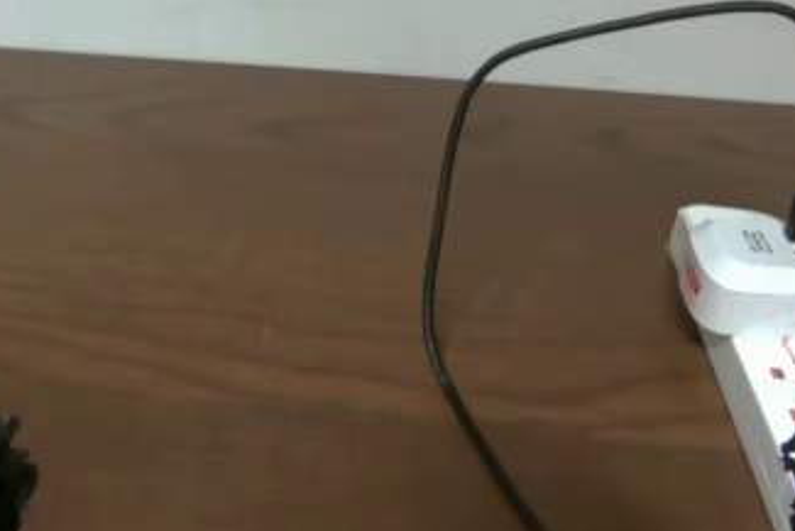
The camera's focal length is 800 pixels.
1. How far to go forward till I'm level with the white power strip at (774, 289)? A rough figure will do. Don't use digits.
Eight inches.
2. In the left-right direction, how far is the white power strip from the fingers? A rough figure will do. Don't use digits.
Right: six inches.
